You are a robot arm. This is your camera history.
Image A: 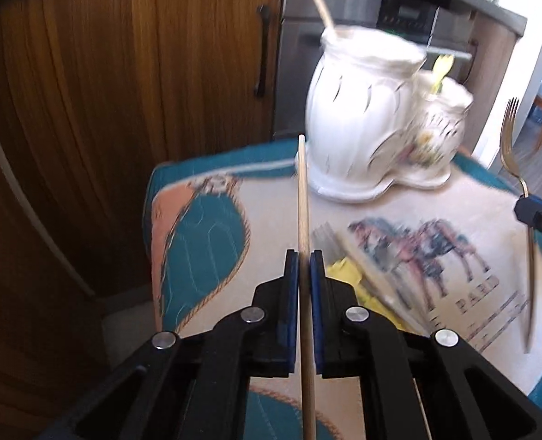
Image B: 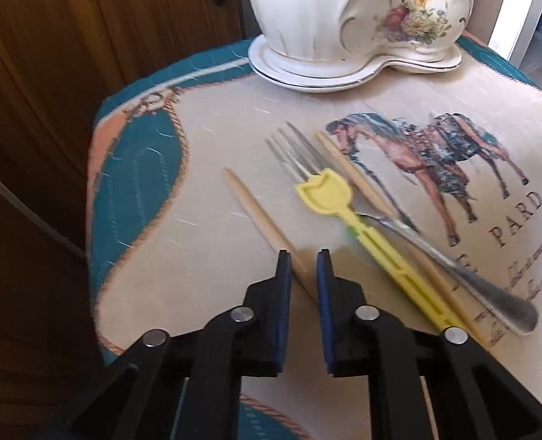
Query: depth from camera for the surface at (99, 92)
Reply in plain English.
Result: The range from the camera to the surface at (99, 92) is 31.8cm.
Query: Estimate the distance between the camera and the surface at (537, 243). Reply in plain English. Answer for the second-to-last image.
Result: Along the camera's viewing axis, the surface at (537, 243) is 23.0cm out.
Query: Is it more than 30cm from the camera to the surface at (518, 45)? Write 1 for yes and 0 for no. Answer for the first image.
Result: 1
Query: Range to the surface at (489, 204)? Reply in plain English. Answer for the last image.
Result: In camera coordinates, the surface at (489, 204) has a depth of 13.4cm.
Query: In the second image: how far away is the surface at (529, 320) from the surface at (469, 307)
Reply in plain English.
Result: distance from the surface at (469, 307) to the surface at (529, 320) is roughly 4.4cm
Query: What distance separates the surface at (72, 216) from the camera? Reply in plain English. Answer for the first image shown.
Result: The estimated depth of the surface at (72, 216) from the camera is 41.6cm.
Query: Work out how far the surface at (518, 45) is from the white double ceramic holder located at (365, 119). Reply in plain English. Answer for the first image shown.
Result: The surface at (518, 45) and the white double ceramic holder located at (365, 119) are 113.2cm apart.
